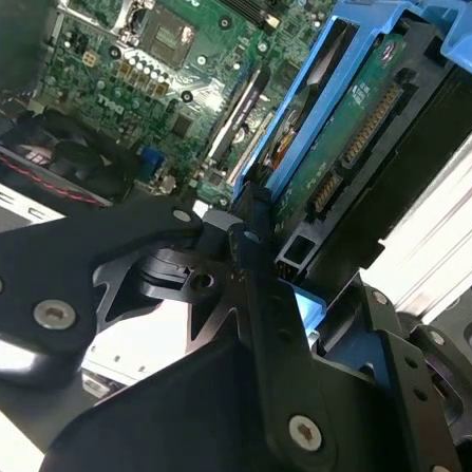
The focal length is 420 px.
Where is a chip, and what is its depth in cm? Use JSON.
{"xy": [167, 37], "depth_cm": 37.4}
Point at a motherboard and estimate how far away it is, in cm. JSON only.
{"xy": [184, 79], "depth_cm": 39.4}
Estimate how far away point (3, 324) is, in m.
0.06
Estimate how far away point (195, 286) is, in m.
0.11
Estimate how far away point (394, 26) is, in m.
0.12
